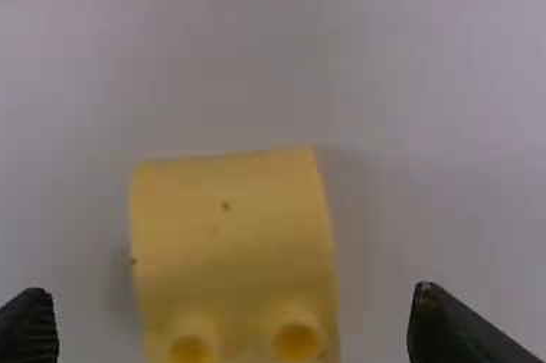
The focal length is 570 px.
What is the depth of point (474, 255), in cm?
10.8
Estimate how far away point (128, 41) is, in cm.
9.6
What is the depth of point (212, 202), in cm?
8.9
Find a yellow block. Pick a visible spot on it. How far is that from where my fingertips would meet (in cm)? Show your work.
Where the fingertips would meet: at (230, 317), depth: about 9.5 cm
Yellow block: at (232, 244), depth: about 8.5 cm
Ahead = object depth - fingertip depth = 8.5 - 9.5 = -1.0 cm
Right of the fingertips: about 0.0 cm
Down from the fingertips: about -1.5 cm
Distance = sqrt(ahead^2 + right^2 + down^2) = sqrt((-1.0)^2 + 0.0^2 + (-1.5)^2) = 1.8 cm
